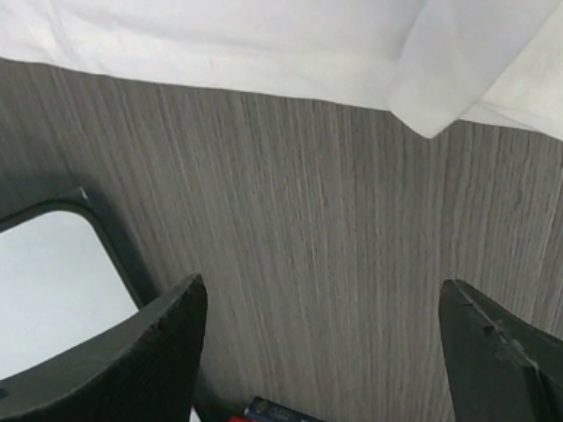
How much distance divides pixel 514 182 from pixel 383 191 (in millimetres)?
58

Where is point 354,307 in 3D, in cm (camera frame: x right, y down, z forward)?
(4.0, 5.3, 31.1)

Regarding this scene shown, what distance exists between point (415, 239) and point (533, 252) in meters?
0.053

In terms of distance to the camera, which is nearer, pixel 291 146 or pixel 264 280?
pixel 291 146

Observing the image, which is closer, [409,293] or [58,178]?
[409,293]

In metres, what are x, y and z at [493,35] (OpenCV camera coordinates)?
(0.062, -0.051, 0.161)

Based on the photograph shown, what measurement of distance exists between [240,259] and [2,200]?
8.03 inches

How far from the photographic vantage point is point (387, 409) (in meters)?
0.355

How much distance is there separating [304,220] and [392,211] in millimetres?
50

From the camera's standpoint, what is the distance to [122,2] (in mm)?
262

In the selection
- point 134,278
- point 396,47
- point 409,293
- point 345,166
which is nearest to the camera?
point 396,47

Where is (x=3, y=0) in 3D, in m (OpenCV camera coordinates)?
(-0.138, -0.105, 0.299)

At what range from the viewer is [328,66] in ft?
0.749

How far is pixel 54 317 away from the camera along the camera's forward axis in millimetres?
357

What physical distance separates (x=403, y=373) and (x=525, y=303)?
10.0cm

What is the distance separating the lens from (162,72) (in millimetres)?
273

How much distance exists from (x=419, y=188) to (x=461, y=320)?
12.9 cm

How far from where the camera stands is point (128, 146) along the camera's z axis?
0.323 meters

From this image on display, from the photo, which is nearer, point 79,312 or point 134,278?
point 79,312

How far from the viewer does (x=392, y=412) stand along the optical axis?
1.165 ft

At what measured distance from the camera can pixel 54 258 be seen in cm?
34.4

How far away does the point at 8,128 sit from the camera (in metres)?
0.372

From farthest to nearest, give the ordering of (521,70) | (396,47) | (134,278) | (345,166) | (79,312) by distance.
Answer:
(134,278) → (79,312) → (345,166) → (396,47) → (521,70)
